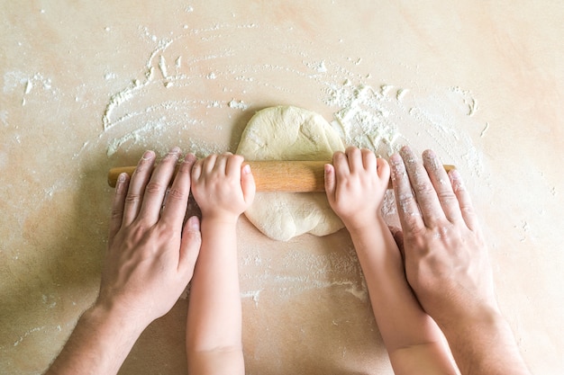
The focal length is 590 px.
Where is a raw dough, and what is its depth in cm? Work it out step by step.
Position in the image: (291, 146)
Edges: (284, 106), (295, 236)
Size in the image = sqrt((295 - 284)^2 + (236 - 106)^2) = 130 px
True size ≈ 14.6 cm
Distance from the camera = focal length * true size / size in the image = 590 * 14.6 / 130 = 66.3 cm
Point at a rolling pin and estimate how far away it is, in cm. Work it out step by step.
Position in the image: (273, 174)
Edges: (108, 174), (451, 169)
Size in the image = sqrt((451 - 108)^2 + (174 - 169)^2) = 343 px
True size ≈ 36.7 cm
Distance from the camera = focal length * true size / size in the image = 590 * 36.7 / 343 = 63.1 cm
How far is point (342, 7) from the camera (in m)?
0.705
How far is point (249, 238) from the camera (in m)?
0.665
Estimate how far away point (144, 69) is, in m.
0.684
